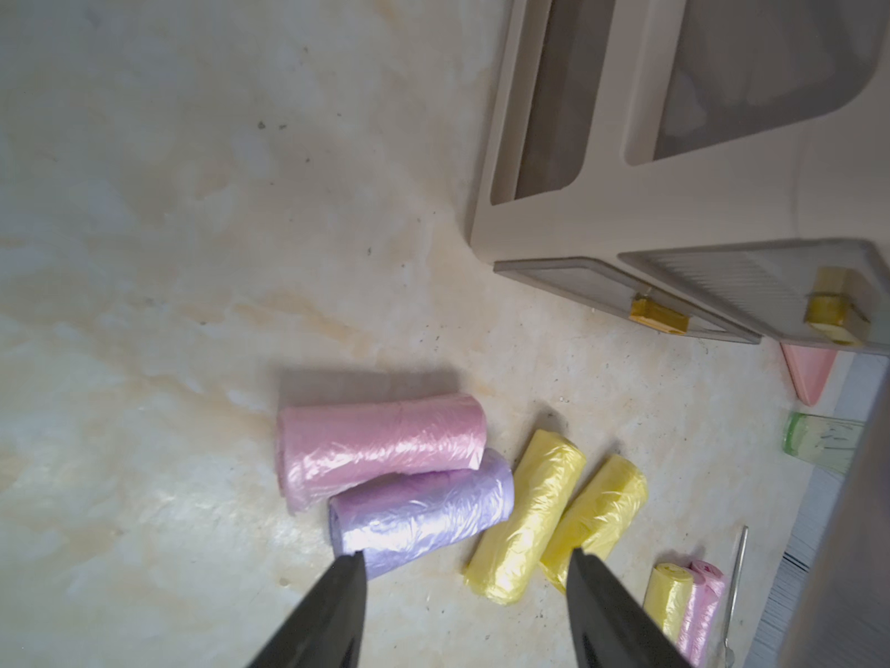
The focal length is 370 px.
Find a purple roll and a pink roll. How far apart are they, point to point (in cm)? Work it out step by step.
Purple roll: at (401, 516), depth: about 17.6 cm
Pink roll: at (349, 443), depth: about 15.8 cm
Offset in the image plane: about 4.1 cm
Depth offset = 17.6 - 15.8 = 1.8 cm
Total distance = sqrt(offset in the image plane^2 + depth offset^2) = sqrt(4.1^2 + 1.8^2) = 4.5 cm
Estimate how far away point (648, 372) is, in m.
0.319
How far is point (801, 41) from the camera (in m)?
0.095
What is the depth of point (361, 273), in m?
0.176
